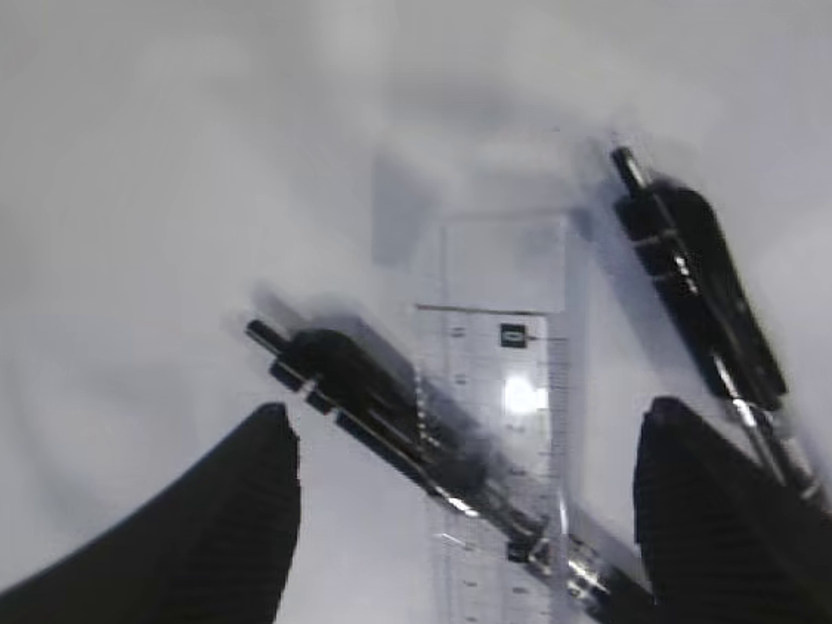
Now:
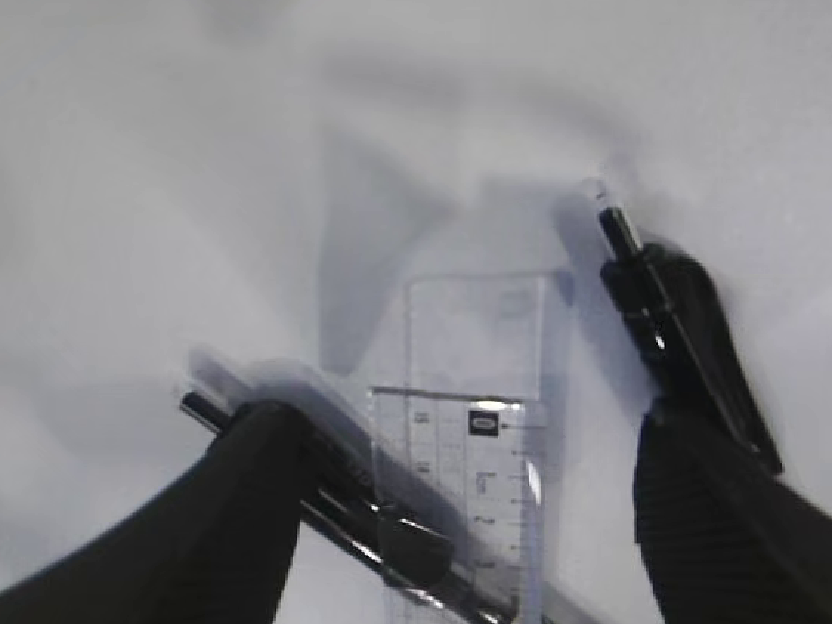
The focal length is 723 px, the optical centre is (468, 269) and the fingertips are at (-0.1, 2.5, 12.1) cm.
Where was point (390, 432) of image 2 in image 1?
[431, 346]
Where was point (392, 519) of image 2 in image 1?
[433, 436]
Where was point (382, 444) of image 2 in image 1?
[423, 357]
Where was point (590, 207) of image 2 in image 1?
[603, 148]
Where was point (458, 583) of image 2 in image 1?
[493, 496]
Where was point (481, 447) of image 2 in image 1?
[511, 358]
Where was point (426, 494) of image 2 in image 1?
[463, 405]
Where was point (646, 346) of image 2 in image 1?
[655, 271]
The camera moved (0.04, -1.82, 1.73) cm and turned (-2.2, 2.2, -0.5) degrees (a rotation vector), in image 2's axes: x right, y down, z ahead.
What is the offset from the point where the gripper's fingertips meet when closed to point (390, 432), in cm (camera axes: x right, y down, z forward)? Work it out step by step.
In image 1: (431, 346)
Lens distortion: small
With the camera's turn undone = (431, 346) rotated by (2.2, -2.2, 0.5) degrees = (403, 318)
Disparity in y = 318 - 432 = -114 px
Pixels from centre = 318 - 269 = 49 px
Depth = (focal length * move down - pixels from centre * move ahead) / disparity = (723 * (-1.82) - 49 * 1.73) / (-114) = (-1315.86 - 84.77) / (-114) = -1400.63 / (-114) = 12.3 cm
Right of the camera = (x - centre x) * depth / focal length = (390 - 468) * 12.3 / 723 = -1.3 cm
Down from the camera = (y - centre y) * depth / focal length = (432 - 269) * 12.3 / 723 = 2.8 cm
Offset = (right, down, depth) - fingertips = (-1.3, 2.8, 12.3) - (-0.1, 2.5, 12.1) = (-1.2, 0.3, 0.2) cm
Would the fingertips close on that exact spot? yes
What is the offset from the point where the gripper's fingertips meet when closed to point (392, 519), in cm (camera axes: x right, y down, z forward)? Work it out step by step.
In image 1: (433, 436)
Lens distortion: small
With the camera's turn undone = (433, 436) rotated by (2.2, -2.2, 0.5) degrees = (404, 407)
Disparity in y = 407 - 519 = -112 px
Pixels from centre = 407 - 269 = 138 px
Depth = (focal length * move down - pixels from centre * move ahead) / disparity = (723 * (-1.82) - 138 * 1.73) / (-112) = (-1315.86 - 238.74) / (-112) = -1554.6 / (-112) = 13.9 cm
Right of the camera = (x - centre x) * depth / focal length = (392 - 468) * 13.9 / 723 = -1.5 cm
Down from the camera = (y - centre y) * depth / focal length = (519 - 269) * 13.9 / 723 = 4.8 cm
Offset = (right, down, depth) - fingertips = (-1.5, 4.8, 13.9) - (-0.1, 2.5, 12.1) = (-1.4, 2.3, 1.8) cm
Would the fingertips close on that exact spot? no
